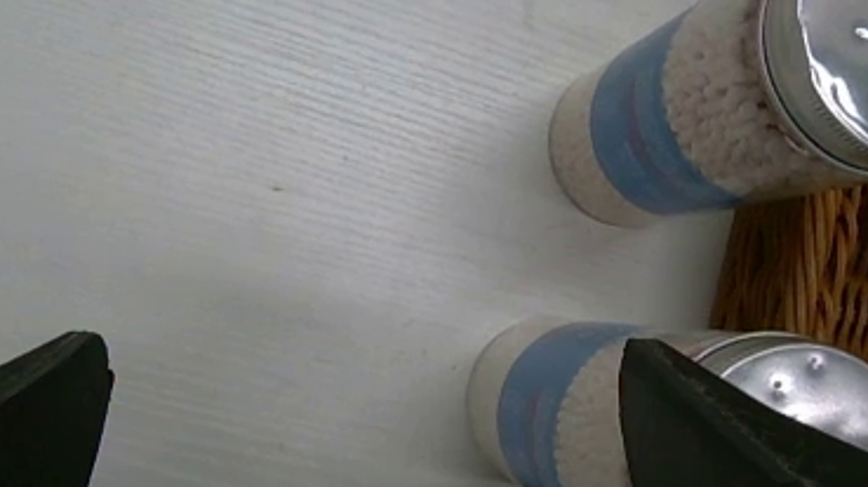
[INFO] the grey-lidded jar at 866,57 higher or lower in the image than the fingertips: higher
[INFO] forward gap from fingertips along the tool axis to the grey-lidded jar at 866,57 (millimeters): 69
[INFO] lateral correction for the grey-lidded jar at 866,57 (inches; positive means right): 4.0
